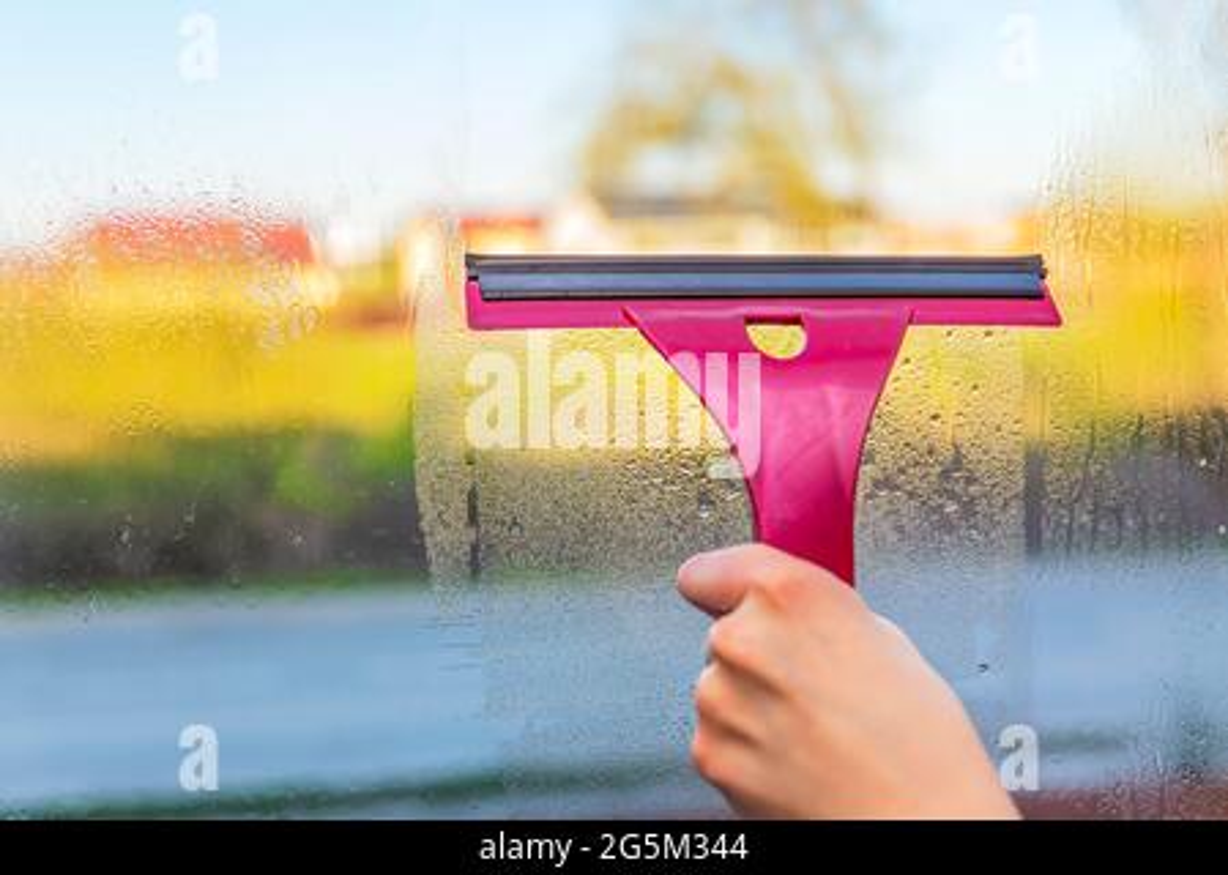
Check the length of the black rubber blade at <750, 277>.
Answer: 20.2 cm
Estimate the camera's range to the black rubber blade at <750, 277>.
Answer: 100.4 cm
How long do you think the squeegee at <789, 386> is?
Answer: 19.8 cm
